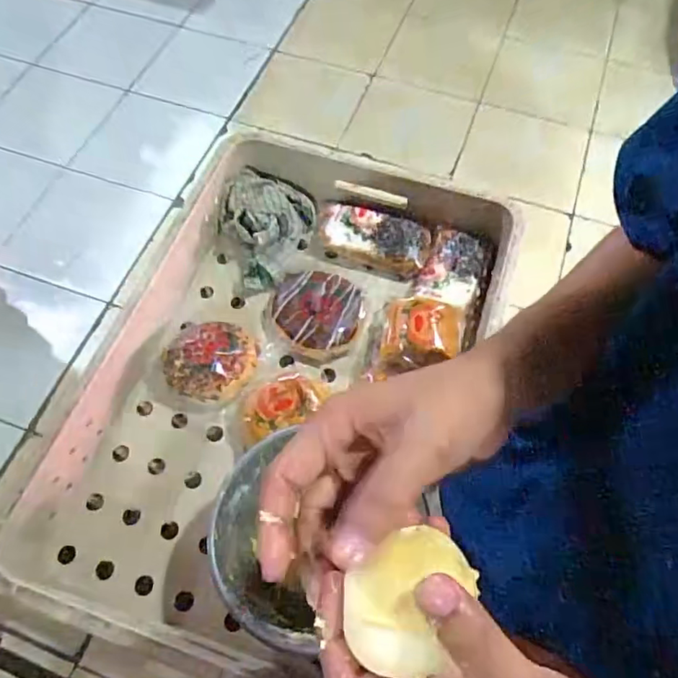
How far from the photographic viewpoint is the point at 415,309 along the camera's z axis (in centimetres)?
64.8

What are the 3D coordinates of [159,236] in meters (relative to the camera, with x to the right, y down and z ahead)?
(-0.552, -0.315, 1.667)

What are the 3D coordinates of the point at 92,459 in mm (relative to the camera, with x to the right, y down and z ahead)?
(-282, 138, 623)

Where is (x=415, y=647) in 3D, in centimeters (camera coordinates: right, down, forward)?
(3.0, 12.0, 21.2)

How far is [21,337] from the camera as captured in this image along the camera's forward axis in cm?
150.4

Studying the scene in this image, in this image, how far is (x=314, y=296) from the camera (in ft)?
2.29

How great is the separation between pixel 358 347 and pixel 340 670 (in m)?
0.48

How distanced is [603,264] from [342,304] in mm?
384

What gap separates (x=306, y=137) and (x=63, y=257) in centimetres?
89.4

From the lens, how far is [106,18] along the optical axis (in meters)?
2.20

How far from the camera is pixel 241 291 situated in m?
0.72

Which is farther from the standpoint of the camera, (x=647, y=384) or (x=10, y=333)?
(x=10, y=333)

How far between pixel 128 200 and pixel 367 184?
1.23 m

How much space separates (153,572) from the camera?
0.58 m

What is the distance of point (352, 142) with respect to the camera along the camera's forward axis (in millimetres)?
1956

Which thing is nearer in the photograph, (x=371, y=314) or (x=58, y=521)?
(x=58, y=521)

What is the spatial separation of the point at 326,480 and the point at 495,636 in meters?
0.10

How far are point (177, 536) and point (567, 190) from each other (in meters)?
1.99

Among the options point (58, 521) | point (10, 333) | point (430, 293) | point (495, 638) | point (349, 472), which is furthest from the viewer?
point (10, 333)

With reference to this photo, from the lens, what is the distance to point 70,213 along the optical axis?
1713 mm

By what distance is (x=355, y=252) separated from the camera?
0.73 m

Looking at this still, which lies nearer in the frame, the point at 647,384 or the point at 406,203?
the point at 647,384

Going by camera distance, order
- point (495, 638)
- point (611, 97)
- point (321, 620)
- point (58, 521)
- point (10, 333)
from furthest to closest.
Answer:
point (611, 97)
point (10, 333)
point (58, 521)
point (321, 620)
point (495, 638)
